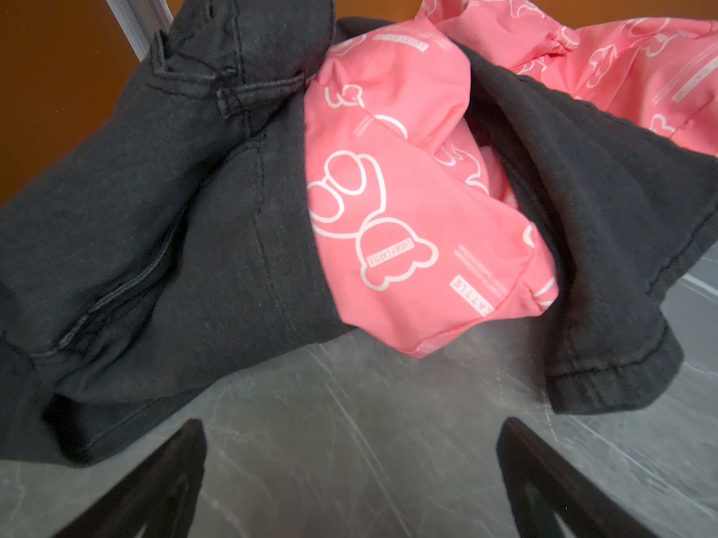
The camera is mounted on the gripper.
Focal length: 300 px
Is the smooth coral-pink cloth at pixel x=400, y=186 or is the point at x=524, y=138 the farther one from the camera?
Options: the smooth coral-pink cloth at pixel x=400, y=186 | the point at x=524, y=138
the point at x=524, y=138

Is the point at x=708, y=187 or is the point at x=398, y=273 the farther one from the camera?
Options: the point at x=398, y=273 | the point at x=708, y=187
the point at x=708, y=187

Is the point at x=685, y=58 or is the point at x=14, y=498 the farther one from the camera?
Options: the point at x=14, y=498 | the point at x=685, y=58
the point at x=685, y=58

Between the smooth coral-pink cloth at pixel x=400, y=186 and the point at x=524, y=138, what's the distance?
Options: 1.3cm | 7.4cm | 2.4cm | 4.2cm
7.4cm

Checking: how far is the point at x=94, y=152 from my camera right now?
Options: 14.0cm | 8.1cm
14.0cm

